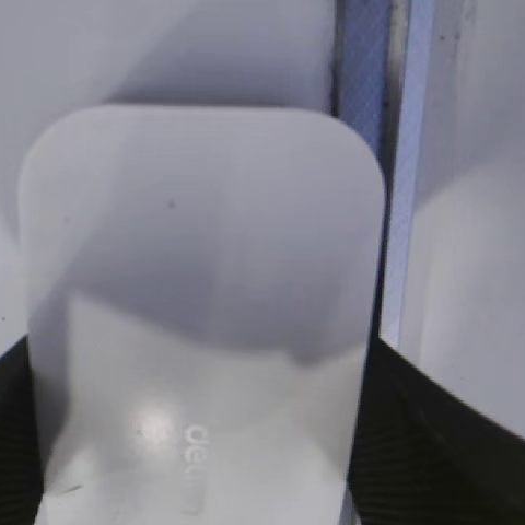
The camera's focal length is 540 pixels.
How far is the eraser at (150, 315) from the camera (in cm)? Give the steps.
True span ≈ 6.1 cm
Endpoints: (31, 315), (371, 315)
Apparent span = 371 − 31 = 340 px
Distance = focal length × true span / apparent span = 540 × 6.1 / 340 = 9.7 cm
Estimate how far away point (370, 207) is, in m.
0.092
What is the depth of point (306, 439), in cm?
10.4
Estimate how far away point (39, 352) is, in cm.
9.8
